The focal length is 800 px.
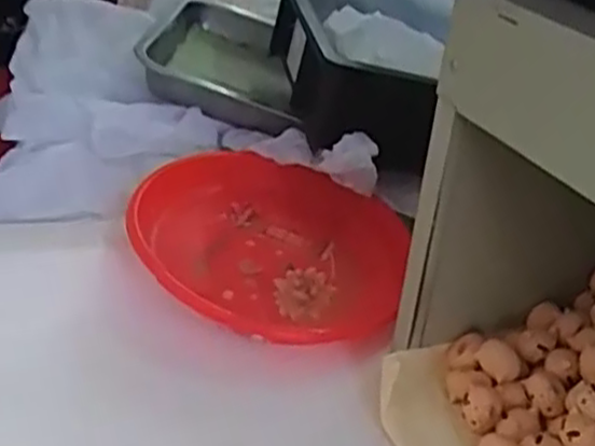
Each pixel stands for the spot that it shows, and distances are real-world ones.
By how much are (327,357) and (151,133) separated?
0.961ft

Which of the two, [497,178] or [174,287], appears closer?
[497,178]

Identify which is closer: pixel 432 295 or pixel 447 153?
pixel 447 153

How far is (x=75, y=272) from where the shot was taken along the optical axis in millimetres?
589

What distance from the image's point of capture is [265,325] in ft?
1.905

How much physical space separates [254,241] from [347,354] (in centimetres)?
14.8

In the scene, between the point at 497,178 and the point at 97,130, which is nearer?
the point at 497,178

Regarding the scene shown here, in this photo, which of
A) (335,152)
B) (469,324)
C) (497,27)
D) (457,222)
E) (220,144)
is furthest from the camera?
(220,144)

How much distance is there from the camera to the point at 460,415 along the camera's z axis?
522 mm

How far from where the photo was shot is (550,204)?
0.518 meters

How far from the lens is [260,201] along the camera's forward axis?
73.9 cm

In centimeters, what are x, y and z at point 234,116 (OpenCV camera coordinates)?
(-6.4, -10.7, 80.4)

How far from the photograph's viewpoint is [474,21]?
44.8 cm

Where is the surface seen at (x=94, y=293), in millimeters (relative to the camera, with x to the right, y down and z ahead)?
(-148, 51, 580)

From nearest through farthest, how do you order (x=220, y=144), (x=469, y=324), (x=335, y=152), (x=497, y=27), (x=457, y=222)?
(x=497, y=27) → (x=457, y=222) → (x=469, y=324) → (x=335, y=152) → (x=220, y=144)

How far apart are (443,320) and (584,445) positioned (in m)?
0.123

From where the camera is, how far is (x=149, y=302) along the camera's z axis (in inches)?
22.68

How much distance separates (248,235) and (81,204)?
0.683 ft

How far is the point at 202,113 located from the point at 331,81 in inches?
6.41

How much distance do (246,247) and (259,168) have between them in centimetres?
9.8

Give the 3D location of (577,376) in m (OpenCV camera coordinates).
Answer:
(0.183, 0.100, 0.522)

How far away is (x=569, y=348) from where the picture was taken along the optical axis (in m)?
0.538

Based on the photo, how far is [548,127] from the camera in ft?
1.799
